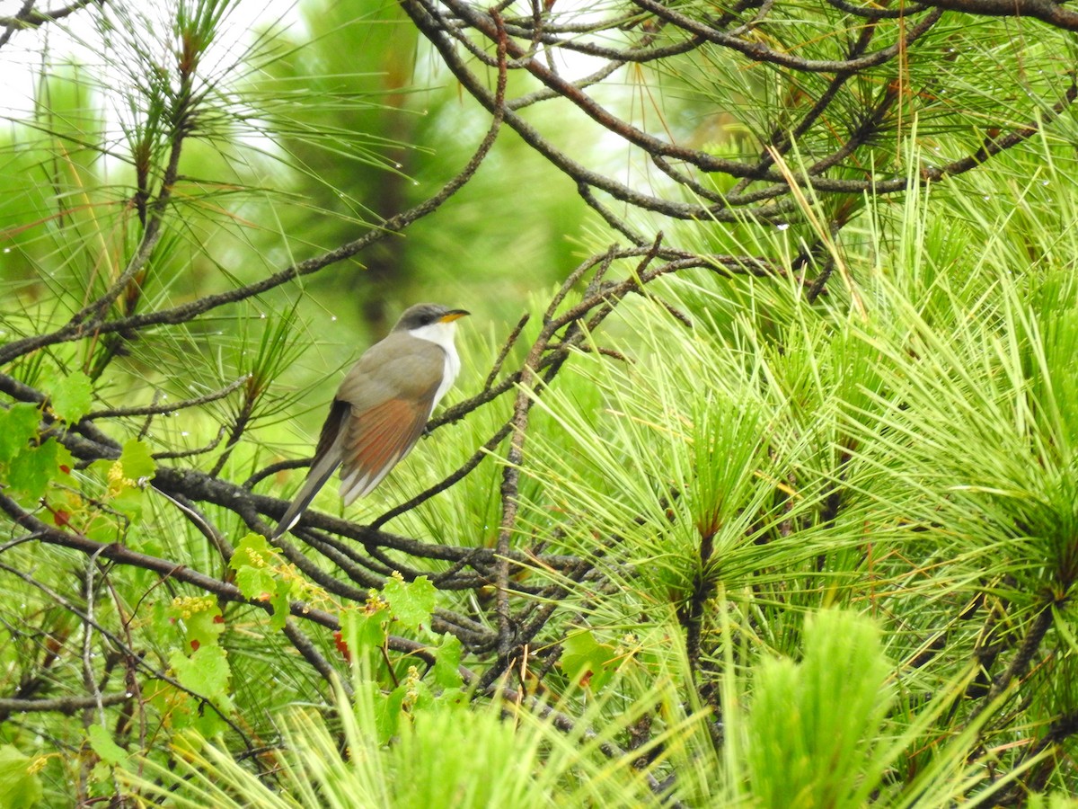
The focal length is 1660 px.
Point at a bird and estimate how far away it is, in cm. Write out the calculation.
Pixel: (382, 406)
Edges: (274, 538), (451, 309)
Apparent size = √((451 - 274)² + (538 - 309)²) = 289 px
Actual size ≈ 26.0 cm
Distance from the camera = focal length × actual size / apparent size = 1660 × 26.0 / 289 = 149.3 cm
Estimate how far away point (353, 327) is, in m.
1.913
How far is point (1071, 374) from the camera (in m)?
0.796
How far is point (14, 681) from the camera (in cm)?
128.1
